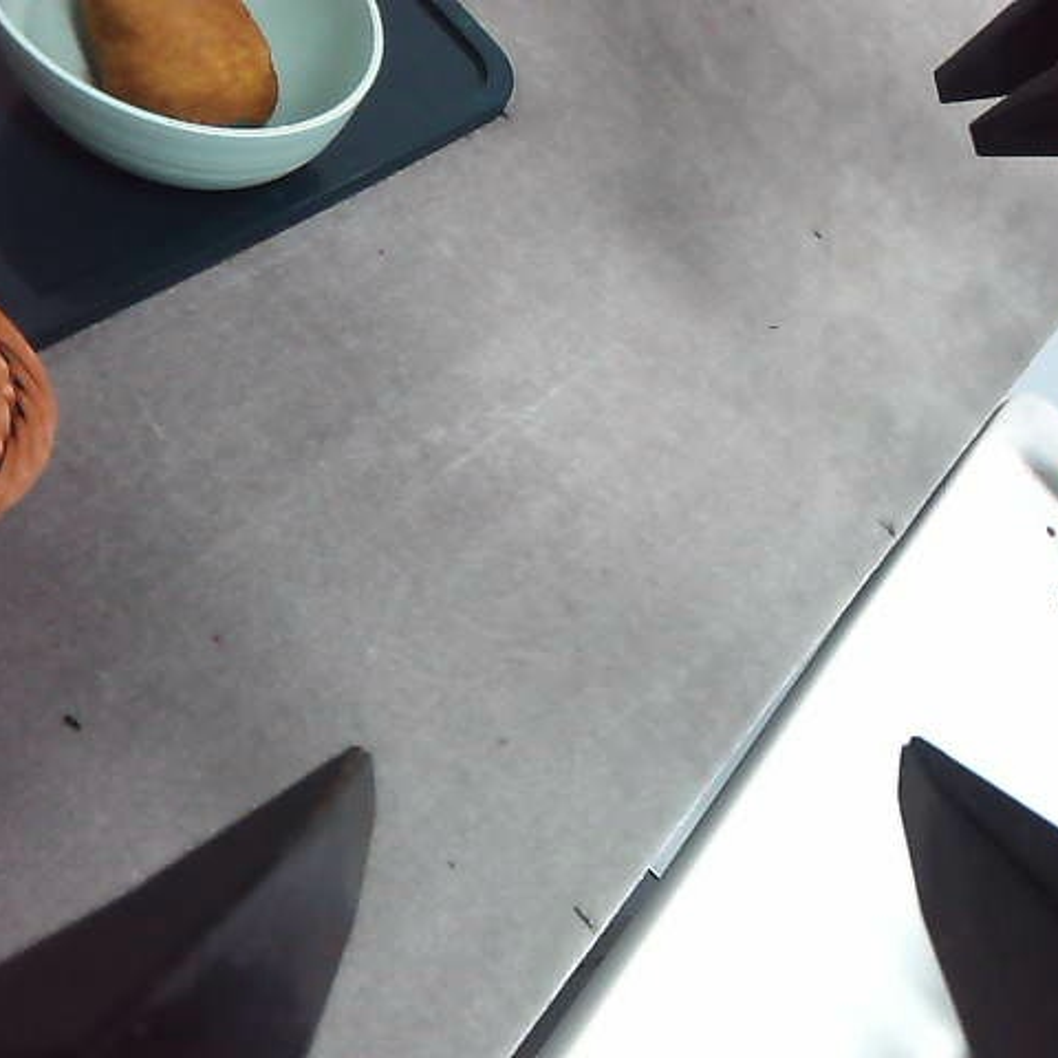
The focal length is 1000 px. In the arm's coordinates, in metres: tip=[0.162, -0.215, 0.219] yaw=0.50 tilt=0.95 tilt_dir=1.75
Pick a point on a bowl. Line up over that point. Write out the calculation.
Bowl: pixel (327, 42)
Going straight down, the gripper lands at: (359, 966)
Offset right in the image ~ -0.061 m
Offset up in the image ~ 0.302 m
Image right, in the arm's axes = (cos(yaw), sin(yaw)) = (cos(0.50), sin(0.50)) = (0.878, 0.479)
Image up, in the arm's axes = (-sin(yaw), cos(yaw)) = (-0.479, 0.878)
Move = offset right * image right + offset up * image up = -0.061 * (0.878, 0.479) + 0.302 * (-0.479, 0.878) = (-0.198, 0.236) m
Goal = tip + move = (0.162, -0.215) + (-0.198, 0.236) = (-0.036, 0.021) m
Length of the move = sqrt((-0.198)**2 + 0.236**2) = 0.308 m
Already lined up (within 0.02 m)? 0.308 >= 0.02, so no
